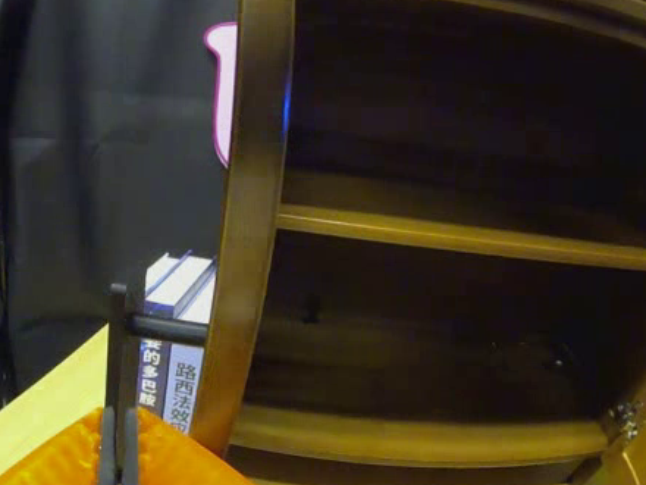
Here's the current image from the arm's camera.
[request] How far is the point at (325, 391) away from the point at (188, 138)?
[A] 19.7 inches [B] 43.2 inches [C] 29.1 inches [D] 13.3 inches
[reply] A
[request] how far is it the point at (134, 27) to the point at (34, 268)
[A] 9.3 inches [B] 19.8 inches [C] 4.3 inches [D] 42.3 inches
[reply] B
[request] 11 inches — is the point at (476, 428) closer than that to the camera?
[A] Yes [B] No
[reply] B
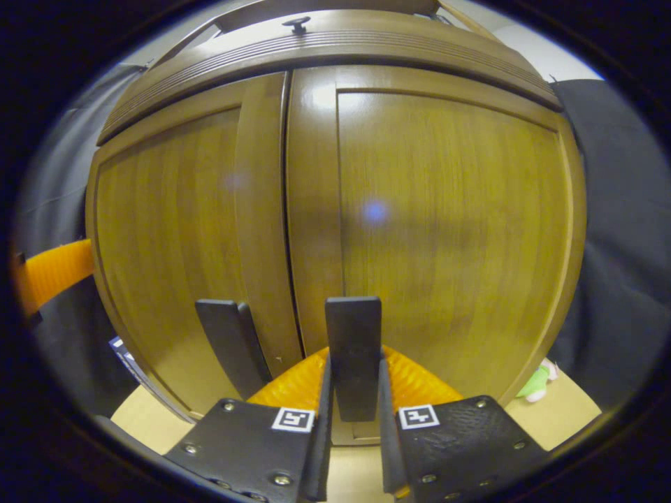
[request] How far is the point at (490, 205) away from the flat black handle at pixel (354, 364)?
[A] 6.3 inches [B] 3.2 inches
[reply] A
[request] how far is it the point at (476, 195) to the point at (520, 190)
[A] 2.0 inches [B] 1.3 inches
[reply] A
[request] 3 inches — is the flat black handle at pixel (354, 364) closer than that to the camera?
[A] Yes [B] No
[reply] B
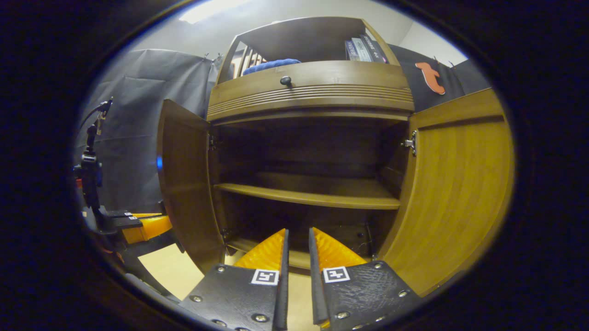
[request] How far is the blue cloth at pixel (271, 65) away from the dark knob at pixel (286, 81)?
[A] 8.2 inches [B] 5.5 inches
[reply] B
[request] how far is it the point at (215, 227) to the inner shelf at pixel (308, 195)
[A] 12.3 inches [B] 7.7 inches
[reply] A
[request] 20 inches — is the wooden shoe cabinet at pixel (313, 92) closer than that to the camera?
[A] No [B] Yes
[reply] B
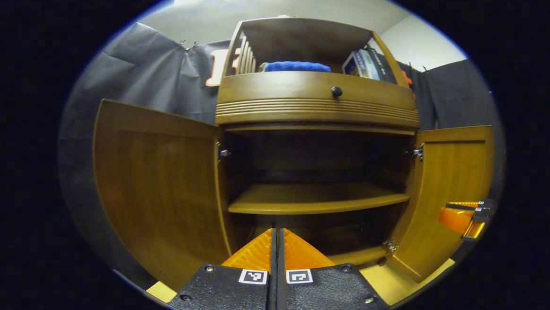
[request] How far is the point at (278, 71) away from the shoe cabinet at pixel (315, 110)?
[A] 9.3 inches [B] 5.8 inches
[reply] B
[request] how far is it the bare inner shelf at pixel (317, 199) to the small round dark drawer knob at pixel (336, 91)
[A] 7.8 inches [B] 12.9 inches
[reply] B
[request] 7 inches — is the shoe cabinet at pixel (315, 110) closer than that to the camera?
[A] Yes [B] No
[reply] B
